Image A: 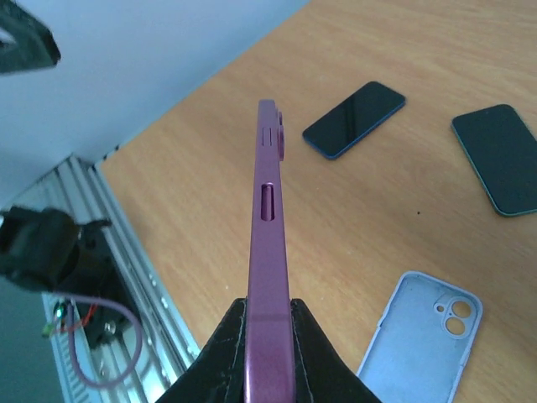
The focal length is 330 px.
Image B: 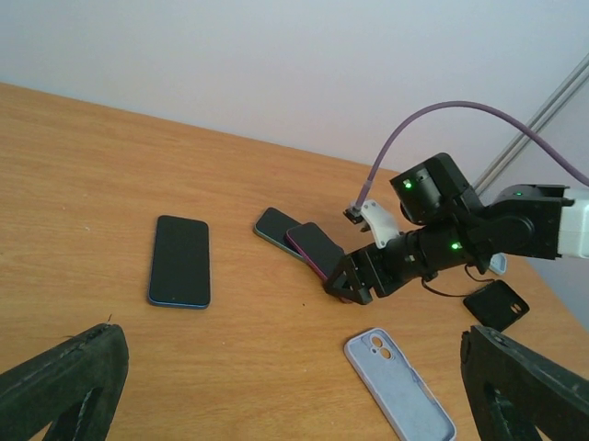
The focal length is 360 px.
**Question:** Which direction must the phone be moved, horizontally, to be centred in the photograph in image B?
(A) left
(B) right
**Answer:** B

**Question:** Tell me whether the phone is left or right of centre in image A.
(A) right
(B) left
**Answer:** A

